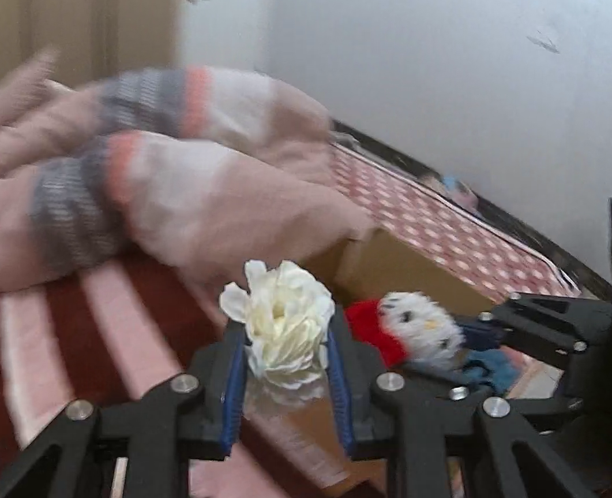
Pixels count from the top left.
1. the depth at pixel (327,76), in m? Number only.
2.43
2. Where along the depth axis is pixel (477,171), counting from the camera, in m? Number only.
1.86
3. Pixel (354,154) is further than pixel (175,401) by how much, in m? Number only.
0.87
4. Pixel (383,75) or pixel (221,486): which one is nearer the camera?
pixel (221,486)
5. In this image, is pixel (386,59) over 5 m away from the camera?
No
